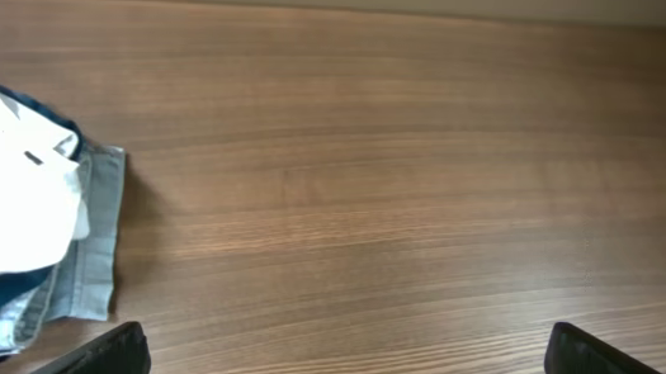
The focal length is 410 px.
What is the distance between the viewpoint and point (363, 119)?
562 mm

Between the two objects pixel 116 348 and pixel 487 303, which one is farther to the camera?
pixel 487 303

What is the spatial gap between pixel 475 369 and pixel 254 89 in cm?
43.5

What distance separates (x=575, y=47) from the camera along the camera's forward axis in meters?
0.713

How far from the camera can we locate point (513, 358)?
1.486ft

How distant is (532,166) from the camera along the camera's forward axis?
1.902 feet

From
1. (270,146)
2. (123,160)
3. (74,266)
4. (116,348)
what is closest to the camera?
(116,348)

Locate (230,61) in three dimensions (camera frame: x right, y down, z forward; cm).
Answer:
(-13.8, -16.9, 56.6)

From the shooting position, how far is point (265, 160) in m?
0.510

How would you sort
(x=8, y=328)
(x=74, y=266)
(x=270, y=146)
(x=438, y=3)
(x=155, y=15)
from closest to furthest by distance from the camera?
(x=8, y=328) → (x=74, y=266) → (x=270, y=146) → (x=155, y=15) → (x=438, y=3)

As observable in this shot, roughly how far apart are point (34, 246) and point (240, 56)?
35.5 cm

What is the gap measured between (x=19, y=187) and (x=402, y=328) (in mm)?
374

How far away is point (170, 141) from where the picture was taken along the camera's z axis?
499 mm

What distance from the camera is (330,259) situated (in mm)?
469

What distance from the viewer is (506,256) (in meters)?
0.509

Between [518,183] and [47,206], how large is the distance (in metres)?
0.534

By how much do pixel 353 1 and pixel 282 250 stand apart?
40.8 cm

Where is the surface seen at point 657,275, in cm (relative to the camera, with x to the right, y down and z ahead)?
(44.5, 12.2, 53.6)

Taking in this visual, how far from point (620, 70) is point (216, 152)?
70.6cm

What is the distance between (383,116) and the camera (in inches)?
22.50

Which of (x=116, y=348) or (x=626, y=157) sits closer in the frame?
(x=116, y=348)

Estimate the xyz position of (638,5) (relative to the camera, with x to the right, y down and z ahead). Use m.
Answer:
(0.554, -0.329, 0.722)

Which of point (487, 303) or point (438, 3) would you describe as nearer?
point (487, 303)
